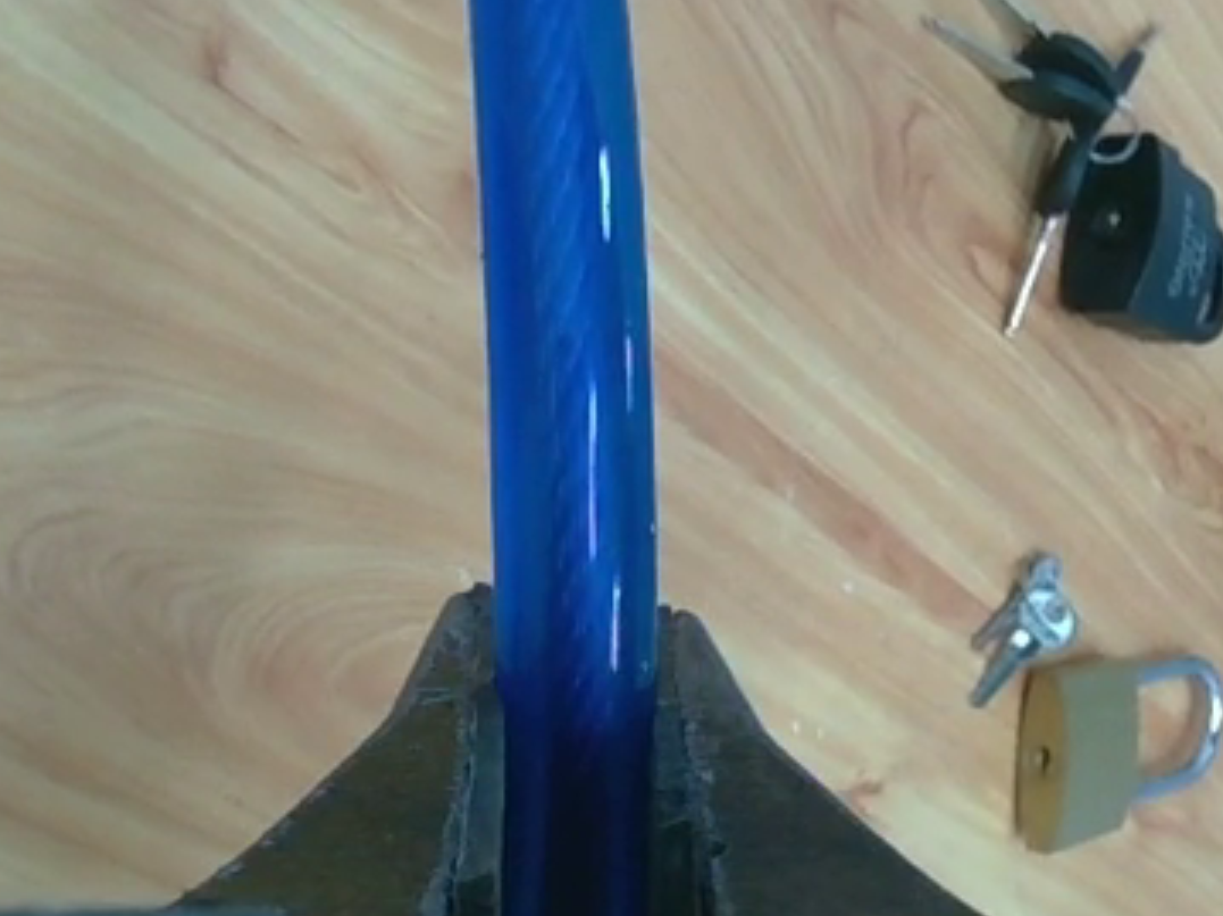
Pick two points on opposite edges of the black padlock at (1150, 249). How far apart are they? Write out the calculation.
True size ~ 5.7 cm
Edges: (1141, 334), (1162, 141)
Size in pixels = sqrt((1162 - 1141)**2 + (334 - 141)**2) = 194 px
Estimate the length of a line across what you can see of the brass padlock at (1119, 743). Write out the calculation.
True size ~ 5.2 cm
Edges: (1116, 661), (1122, 821)
Size in pixels = sqrt((1122 - 1116)**2 + (821 - 661)**2) = 160 px
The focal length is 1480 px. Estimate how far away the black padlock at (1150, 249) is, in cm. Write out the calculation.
Depth = focal length * true size / size in pixels = 1480 * 5.7 / 194 = 43.5 cm
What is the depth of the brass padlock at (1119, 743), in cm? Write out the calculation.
Depth = focal length * true size / size in pixels = 1480 * 5.2 / 160 = 48.1 cm
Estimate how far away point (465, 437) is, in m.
0.314
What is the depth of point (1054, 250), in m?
0.453
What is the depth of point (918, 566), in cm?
42.1
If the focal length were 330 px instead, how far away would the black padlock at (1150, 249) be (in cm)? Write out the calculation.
Depth = focal length * true size / size in pixels = 330 * 5.7 / 194 = 9.7 cm
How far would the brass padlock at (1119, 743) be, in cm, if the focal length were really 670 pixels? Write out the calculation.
Depth = focal length * true size / size in pixels = 670 * 5.2 / 160 = 21.8 cm
